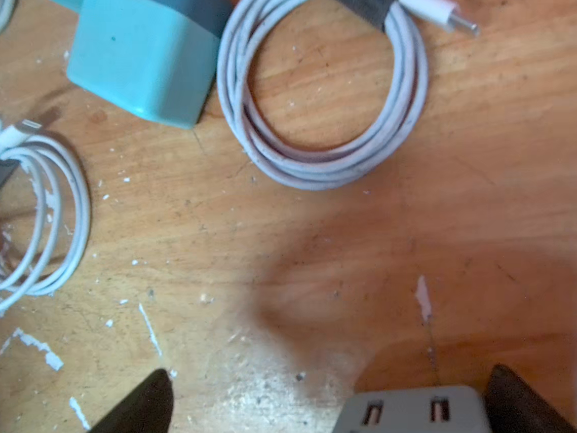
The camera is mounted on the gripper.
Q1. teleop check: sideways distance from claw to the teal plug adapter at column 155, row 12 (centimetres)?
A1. left: 5.4 centimetres

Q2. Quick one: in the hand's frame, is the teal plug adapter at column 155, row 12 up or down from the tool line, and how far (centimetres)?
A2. up: 8.7 centimetres

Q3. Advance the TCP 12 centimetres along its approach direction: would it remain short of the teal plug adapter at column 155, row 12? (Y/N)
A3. N

